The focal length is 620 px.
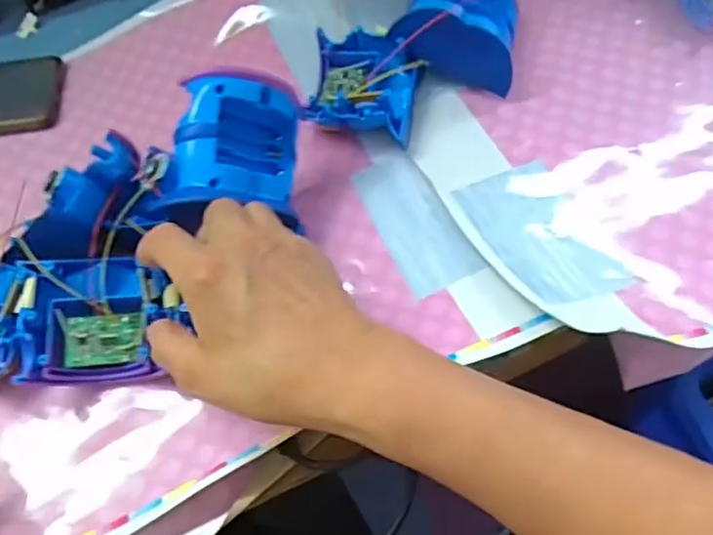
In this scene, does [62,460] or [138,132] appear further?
[138,132]

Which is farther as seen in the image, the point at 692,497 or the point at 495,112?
the point at 495,112

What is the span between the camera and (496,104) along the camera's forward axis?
44.8 cm

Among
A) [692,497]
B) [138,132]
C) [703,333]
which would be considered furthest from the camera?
[138,132]

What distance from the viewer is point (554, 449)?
0.266m

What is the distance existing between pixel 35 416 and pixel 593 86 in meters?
0.439

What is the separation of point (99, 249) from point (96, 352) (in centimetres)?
6.2

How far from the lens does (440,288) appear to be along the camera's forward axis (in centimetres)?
38.4

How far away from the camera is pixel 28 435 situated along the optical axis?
0.375m

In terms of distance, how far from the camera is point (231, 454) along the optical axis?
0.342 m

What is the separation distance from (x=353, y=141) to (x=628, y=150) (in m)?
0.190

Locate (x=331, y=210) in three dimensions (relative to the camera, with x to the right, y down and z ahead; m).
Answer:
(-0.017, -0.039, 0.421)

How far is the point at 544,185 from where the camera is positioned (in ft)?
1.350

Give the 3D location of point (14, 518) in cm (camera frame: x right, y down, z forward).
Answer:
(-18.9, 13.8, 34.2)

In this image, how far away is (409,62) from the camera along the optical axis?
446 mm

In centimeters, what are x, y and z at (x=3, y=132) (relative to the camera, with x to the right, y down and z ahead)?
(-27.5, -10.5, 48.4)

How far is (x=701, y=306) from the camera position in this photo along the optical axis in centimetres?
36.5

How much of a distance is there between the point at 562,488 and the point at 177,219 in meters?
0.242

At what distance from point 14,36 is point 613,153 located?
1.661 feet

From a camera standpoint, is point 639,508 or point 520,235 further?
point 520,235

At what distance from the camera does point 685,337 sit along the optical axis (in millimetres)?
342

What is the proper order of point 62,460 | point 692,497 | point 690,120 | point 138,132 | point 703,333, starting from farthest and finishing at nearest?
point 138,132 > point 690,120 > point 62,460 > point 703,333 > point 692,497

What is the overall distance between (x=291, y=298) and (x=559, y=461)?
13.7cm
